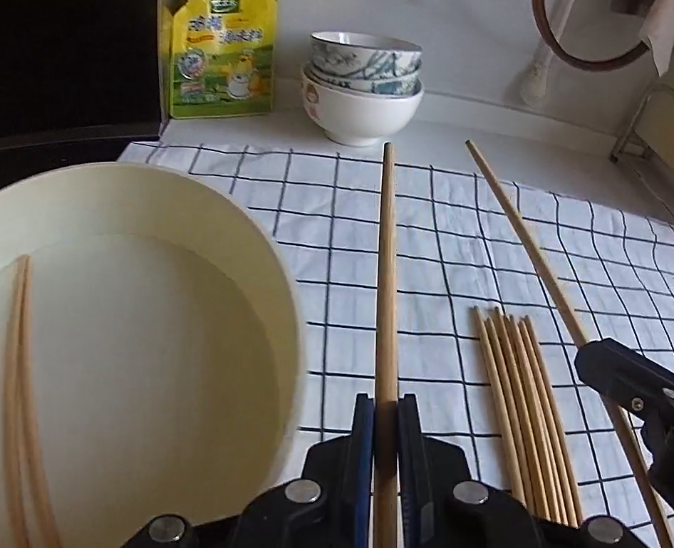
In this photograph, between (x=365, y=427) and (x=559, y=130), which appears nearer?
(x=365, y=427)

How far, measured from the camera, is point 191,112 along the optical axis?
490mm

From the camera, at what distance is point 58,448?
190 millimetres

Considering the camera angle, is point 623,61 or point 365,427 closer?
point 365,427

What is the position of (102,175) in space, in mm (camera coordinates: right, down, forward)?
(-168, -71, 273)

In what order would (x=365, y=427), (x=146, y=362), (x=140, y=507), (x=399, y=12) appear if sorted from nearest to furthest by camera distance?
(x=365, y=427) → (x=140, y=507) → (x=146, y=362) → (x=399, y=12)

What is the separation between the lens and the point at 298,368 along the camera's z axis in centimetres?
18.3

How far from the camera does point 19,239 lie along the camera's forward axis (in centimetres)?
26.8

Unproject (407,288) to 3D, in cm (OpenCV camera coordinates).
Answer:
(5.5, 1.1, 33.8)

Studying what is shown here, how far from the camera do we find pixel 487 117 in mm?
564

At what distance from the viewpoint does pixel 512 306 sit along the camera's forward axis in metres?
0.34

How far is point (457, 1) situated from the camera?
45.2 centimetres

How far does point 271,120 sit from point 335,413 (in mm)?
377

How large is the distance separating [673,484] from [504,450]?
0.17 meters

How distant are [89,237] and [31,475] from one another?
18.1 cm

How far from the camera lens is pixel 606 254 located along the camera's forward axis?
1.354 feet

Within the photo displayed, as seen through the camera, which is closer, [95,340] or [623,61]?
[95,340]

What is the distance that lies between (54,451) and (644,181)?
2.430 feet

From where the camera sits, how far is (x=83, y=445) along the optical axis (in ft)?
0.64

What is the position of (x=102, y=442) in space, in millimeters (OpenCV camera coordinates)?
(-129, 87, 199)

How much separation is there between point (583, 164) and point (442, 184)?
1.002ft

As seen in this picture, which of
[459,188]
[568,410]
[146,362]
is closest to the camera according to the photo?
[146,362]

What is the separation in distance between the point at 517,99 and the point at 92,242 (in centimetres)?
55.4
